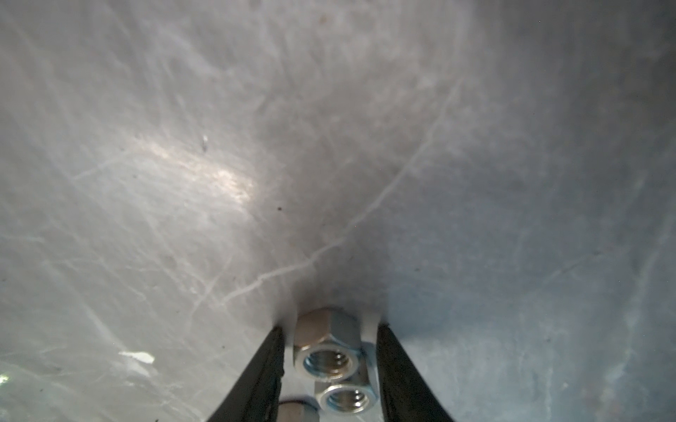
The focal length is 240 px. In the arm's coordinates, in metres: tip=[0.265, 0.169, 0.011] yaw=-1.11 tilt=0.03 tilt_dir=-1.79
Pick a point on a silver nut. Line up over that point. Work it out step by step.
Silver nut: pixel (327, 337)
Spot straight below the gripper: (332, 341)
Error right in the picture ≈ -0.003 m
Error up in the picture ≈ 0.015 m
Picture right, in the arm's axes = (cos(yaw), sin(yaw)) = (cos(-1.11), sin(-1.11)) = (0.445, -0.896)
Picture up, in the arm's axes = (-sin(yaw), cos(yaw)) = (0.896, 0.445)
Move = error right × picture right + error up × picture up = -0.003 × (0.445, -0.896) + 0.015 × (0.896, 0.445) = (0.012, 0.009) m
Target = tip + move = (0.265, 0.169) + (0.012, 0.009) = (0.277, 0.178) m
Length of the move = √(0.012² + 0.009²) = 0.015 m
Lined up before the move (within 0.02 m)? 0.015 < 0.02, so yes
